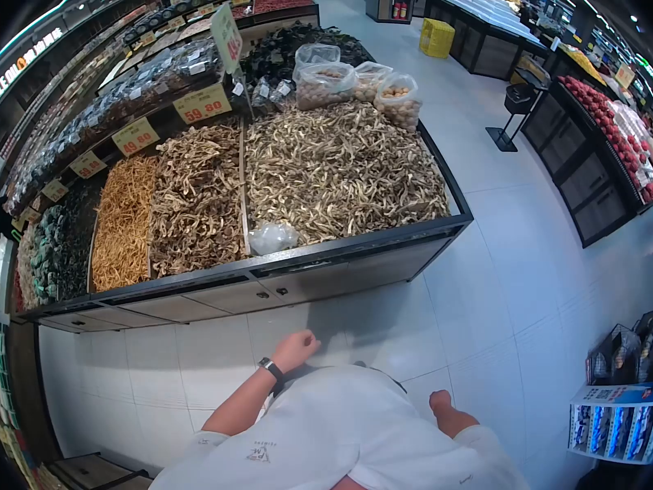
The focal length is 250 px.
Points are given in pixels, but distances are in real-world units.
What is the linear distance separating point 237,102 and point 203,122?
0.556 ft

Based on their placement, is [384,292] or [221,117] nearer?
[221,117]

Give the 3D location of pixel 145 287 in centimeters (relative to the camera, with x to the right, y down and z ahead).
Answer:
(-69.6, 15.6, 77.1)

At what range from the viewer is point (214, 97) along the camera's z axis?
0.768 m

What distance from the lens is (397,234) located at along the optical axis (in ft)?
2.781

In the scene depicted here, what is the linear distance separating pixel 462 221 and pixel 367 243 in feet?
1.204

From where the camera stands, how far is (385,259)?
100.3cm

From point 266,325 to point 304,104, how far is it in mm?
1282

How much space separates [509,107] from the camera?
1.658 m

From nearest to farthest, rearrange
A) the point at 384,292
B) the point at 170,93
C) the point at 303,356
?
the point at 303,356, the point at 170,93, the point at 384,292

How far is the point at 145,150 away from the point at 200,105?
1.206ft

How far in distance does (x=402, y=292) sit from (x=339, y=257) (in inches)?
35.42

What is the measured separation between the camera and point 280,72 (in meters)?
0.996

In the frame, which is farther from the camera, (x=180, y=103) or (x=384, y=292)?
(x=384, y=292)

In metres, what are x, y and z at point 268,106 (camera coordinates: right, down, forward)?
(-0.258, -0.615, 0.974)

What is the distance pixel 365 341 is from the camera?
4.709ft

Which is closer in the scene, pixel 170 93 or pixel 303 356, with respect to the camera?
pixel 303 356

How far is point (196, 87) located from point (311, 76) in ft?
1.436

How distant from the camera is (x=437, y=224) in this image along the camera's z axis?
83.8cm

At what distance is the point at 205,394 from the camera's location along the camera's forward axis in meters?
1.351

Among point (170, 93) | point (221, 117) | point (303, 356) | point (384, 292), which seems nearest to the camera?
point (303, 356)

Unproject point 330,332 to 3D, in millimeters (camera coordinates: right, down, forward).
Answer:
(25, 529, 1463)

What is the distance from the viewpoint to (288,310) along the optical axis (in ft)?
5.071
